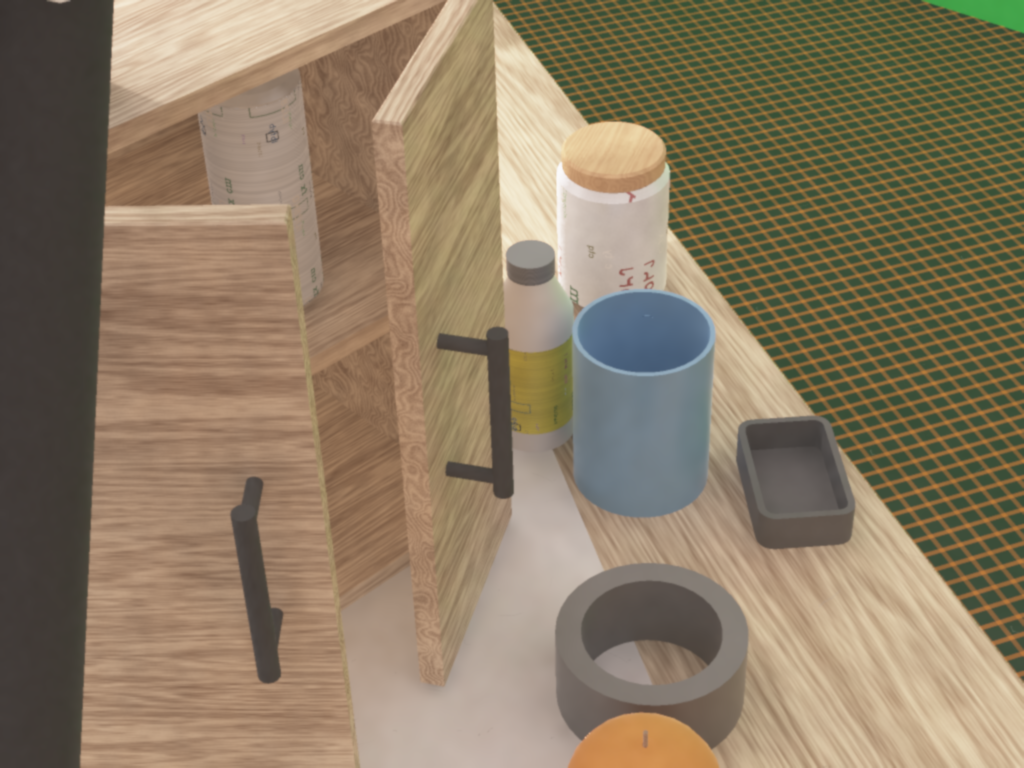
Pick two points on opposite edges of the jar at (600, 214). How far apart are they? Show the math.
Physical size ~ 7.5 cm
Edge pixels: (557, 214), (667, 214)
Apparent size = 667 - 557 = 110 px
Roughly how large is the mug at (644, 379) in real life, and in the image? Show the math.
Physical size ~ 13.9 cm
Edge pixels: (644, 289), (644, 517)
Apparent size = 517 - 289 = 228 px
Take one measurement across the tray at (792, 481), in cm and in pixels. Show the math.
Physical size ~ 6.3 cm
Edge pixels: (745, 494), (844, 469)
Apparent size = sqrt((844 - 745)**2 + (494 - 469)**2) = 102 px
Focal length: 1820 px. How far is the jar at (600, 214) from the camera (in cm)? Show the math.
Distance from the camera = focal length * physical size / apparent size = 1820 * 7.5 / 110 = 124.1 cm
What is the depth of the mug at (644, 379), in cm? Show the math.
Distance from the camera = focal length * physical size / apparent size = 1820 * 13.9 / 228 = 111.0 cm
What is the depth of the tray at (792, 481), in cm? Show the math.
Distance from the camera = focal length * physical size / apparent size = 1820 * 6.3 / 102 = 112.4 cm
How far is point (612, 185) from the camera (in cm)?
120.9
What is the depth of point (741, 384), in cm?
121.5
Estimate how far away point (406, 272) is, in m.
0.833
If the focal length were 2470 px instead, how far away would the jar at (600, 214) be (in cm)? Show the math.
Distance from the camera = focal length * physical size / apparent size = 2470 * 7.5 / 110 = 168.4 cm
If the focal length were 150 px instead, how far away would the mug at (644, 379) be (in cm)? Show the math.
Distance from the camera = focal length * physical size / apparent size = 150 * 13.9 / 228 = 9.1 cm
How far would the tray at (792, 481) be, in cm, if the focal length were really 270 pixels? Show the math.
Distance from the camera = focal length * physical size / apparent size = 270 * 6.3 / 102 = 16.7 cm
